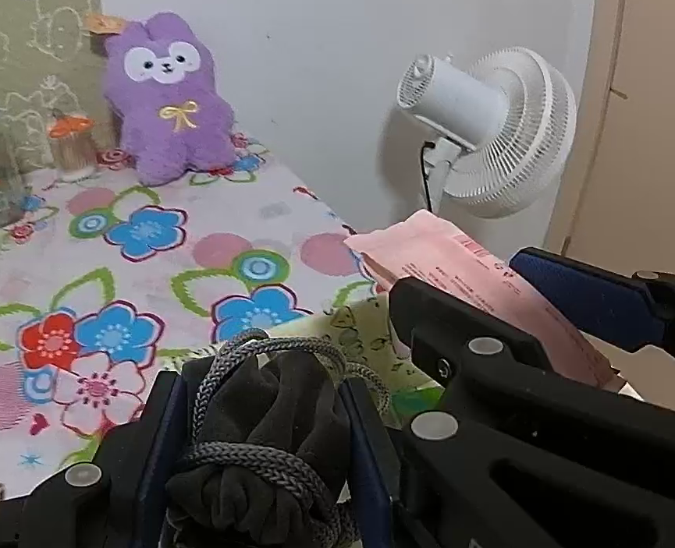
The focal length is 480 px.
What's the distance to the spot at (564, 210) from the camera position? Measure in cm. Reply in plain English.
Seen from the camera, the spot at (564, 210) lies at a depth of 119.4 cm.

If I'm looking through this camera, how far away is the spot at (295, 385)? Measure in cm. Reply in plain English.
The spot at (295, 385) has a depth from the camera of 10.4 cm.

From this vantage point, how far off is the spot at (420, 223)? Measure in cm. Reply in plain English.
The camera sees the spot at (420, 223) at a depth of 15.8 cm.

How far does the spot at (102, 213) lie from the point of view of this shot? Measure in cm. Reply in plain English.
The scene depth at the spot at (102, 213) is 45.6 cm.

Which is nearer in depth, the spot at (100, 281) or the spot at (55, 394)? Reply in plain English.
Of the spot at (55, 394) and the spot at (100, 281), the one nearer the lens is the spot at (55, 394).

